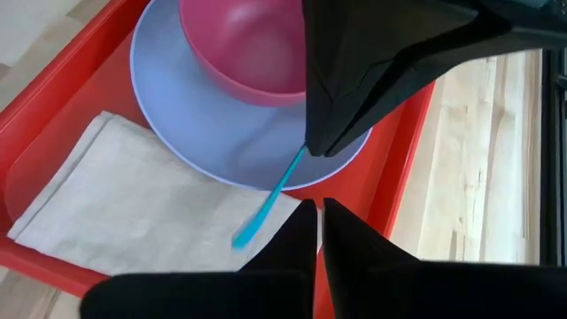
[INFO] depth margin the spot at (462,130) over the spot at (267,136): 0.11 m
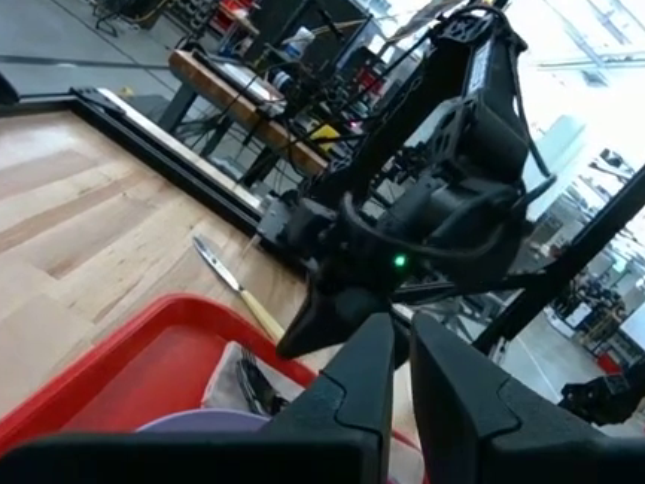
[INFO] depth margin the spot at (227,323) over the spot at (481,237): 0.15 m
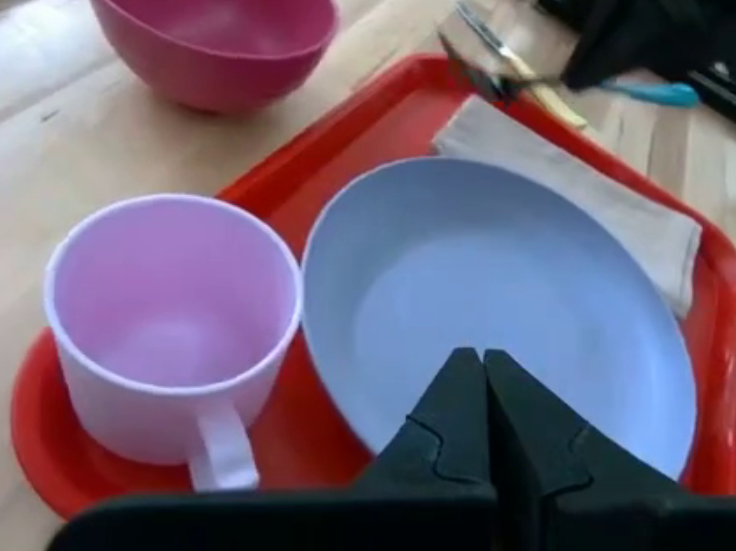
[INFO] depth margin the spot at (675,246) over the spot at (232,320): 0.17 m
